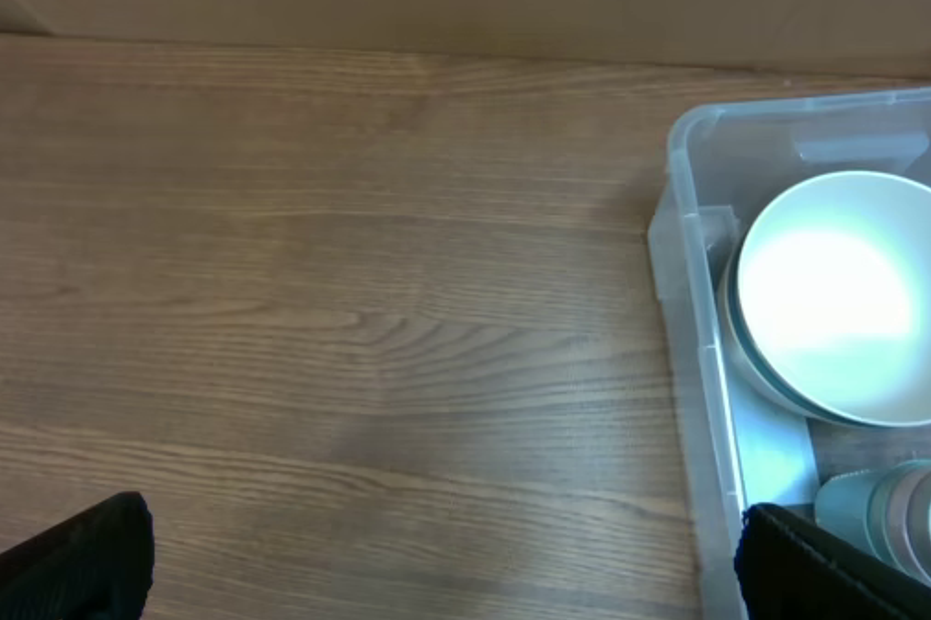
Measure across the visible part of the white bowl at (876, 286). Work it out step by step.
Actual size ≈ 16.7 cm
Edges: (873, 173), (873, 424)
Size in the image = 424 - 173 = 251 px
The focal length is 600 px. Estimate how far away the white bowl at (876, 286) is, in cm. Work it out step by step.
Distance = focal length * actual size / size in the image = 600 * 16.7 / 251 = 39.9 cm
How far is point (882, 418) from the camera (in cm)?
37.1
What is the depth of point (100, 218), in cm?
53.8
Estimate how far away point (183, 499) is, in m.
0.47
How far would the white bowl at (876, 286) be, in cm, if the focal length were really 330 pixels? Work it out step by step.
Distance = focal length * actual size / size in the image = 330 * 16.7 / 251 = 22.0 cm
